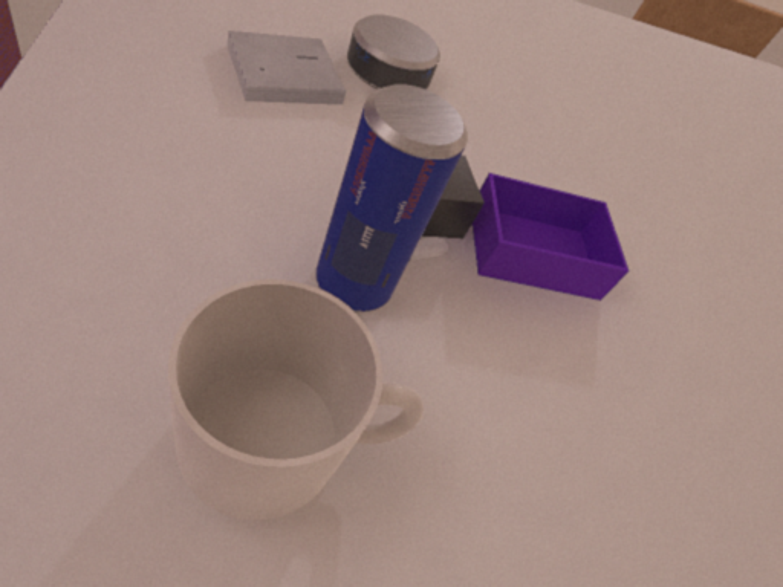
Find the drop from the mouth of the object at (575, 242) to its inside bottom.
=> 1.3 in
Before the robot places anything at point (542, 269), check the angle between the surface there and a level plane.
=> 90°
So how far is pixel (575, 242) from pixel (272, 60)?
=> 11.7 in
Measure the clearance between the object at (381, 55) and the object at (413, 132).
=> 8.0 in
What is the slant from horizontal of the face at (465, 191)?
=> 0°
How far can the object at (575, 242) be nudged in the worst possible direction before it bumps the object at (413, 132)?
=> 2.7 in
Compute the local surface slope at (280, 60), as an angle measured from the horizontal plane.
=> 0°
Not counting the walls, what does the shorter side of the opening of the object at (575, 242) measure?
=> 2.7 in
